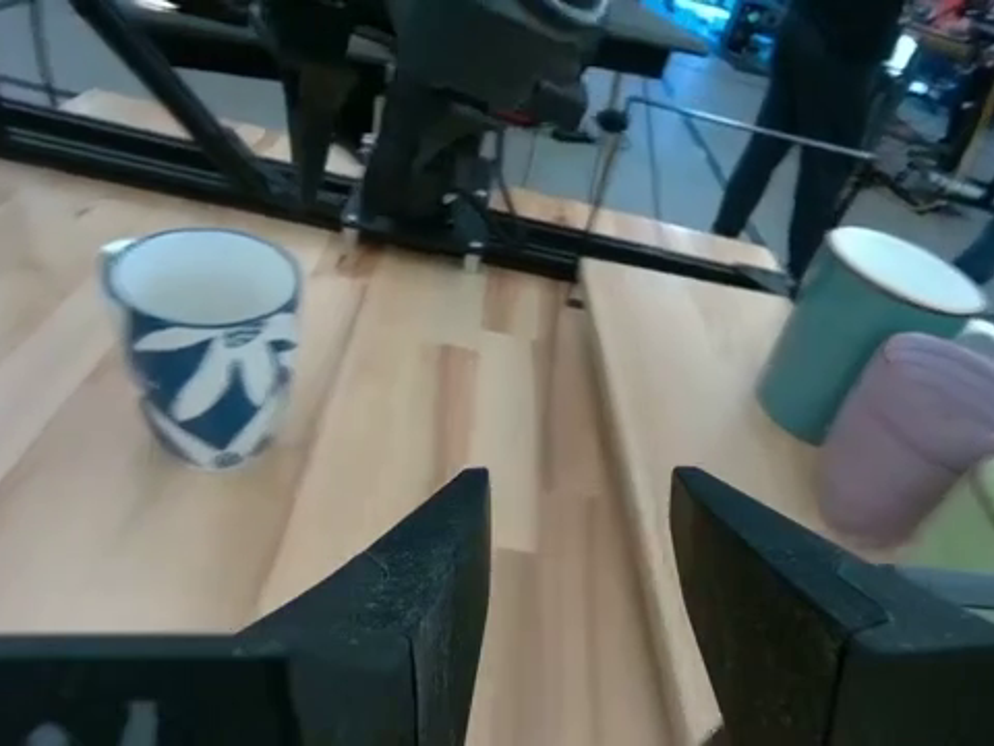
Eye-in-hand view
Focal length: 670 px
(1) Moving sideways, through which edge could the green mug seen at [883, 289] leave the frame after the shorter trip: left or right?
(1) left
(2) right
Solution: 2
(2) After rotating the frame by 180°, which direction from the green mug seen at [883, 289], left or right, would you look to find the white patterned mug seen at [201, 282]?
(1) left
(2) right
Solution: 2
